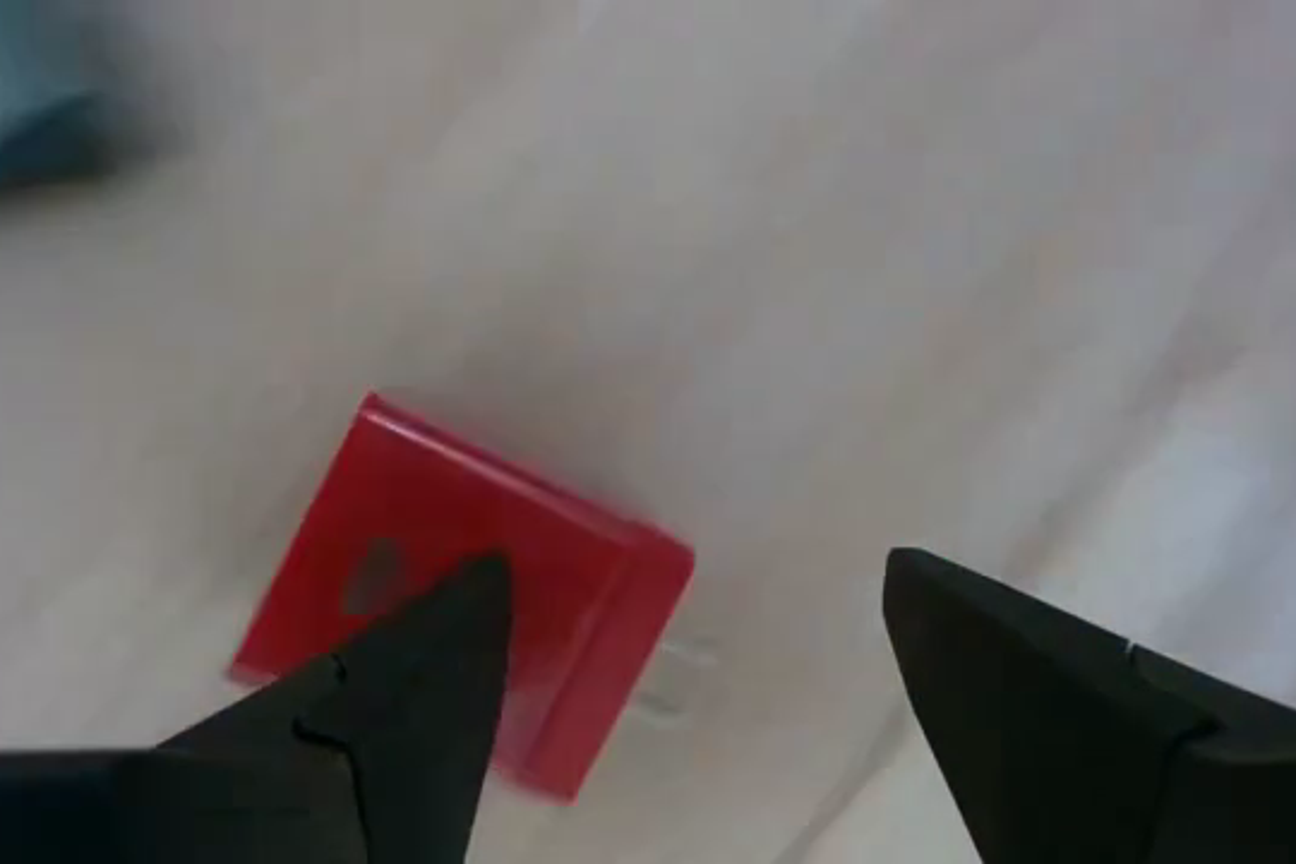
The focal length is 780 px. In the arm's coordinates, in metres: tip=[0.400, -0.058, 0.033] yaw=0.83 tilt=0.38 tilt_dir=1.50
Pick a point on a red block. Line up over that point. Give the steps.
Red block: at (421, 502)
Where the gripper would land: (652, 546)
Error right in the picture: about -0.036 m
Error up in the picture: about 0.009 m
Picture right, in the arm's axes = (cos(yaw), sin(yaw)) = (cos(0.83), sin(0.83)) = (0.675, 0.738)
Picture up, in the arm's axes = (-sin(yaw), cos(yaw)) = (-0.738, 0.675)
Move = error right * picture right + error up * picture up = -0.036 * (0.675, 0.738) + 0.009 * (-0.738, 0.675) = (-0.031, -0.020) m
New position = tip + move = (0.400, -0.058) + (-0.031, -0.020) = (0.369, -0.078) m
Distance to move = sqrt((-0.031)^2 + (-0.020)^2) = 0.037 m
Lined up to begin with (within 0.02 m)? 0.037 >= 0.02, so no
